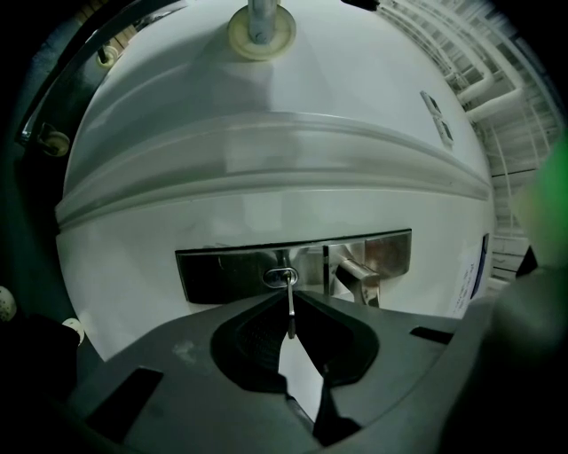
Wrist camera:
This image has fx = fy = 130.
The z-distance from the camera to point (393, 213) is 153 mm.
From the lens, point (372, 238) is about 142 mm away.
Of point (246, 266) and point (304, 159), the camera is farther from point (304, 159).
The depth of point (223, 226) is 134 mm.
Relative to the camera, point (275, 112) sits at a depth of 145 mm.
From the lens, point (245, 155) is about 144 mm away.
